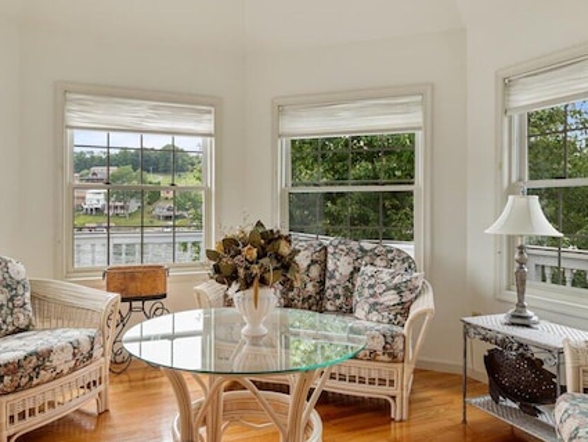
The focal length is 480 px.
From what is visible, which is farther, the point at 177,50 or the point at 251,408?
the point at 177,50

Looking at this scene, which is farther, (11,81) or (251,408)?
(11,81)

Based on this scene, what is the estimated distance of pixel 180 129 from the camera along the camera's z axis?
162 inches

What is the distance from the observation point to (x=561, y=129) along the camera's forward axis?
319 centimetres

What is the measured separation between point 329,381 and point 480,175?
184 centimetres

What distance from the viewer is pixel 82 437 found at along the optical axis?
8.58 ft

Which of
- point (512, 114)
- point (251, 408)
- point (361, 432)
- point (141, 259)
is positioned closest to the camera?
point (251, 408)

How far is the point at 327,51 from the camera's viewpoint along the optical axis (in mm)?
4062

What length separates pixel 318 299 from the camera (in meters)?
3.59

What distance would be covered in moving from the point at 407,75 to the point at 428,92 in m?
0.22

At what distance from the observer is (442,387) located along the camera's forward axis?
3.47m

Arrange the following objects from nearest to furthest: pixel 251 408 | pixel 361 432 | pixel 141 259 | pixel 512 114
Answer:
pixel 251 408 < pixel 361 432 < pixel 512 114 < pixel 141 259

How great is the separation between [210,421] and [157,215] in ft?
7.85

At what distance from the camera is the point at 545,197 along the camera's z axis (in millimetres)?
3284

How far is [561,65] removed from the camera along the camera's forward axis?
10.0ft

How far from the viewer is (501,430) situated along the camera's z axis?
112 inches

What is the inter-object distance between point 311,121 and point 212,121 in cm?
88

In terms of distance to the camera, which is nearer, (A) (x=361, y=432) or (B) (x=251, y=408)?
(B) (x=251, y=408)

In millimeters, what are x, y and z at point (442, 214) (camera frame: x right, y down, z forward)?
(1140, -55, 3792)

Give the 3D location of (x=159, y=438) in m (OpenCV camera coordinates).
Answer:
(-0.73, 1.18, 2.61)

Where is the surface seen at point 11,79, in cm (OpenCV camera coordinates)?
(-209, -104, 344)

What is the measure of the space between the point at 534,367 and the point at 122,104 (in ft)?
11.3

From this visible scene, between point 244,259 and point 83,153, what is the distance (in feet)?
7.95
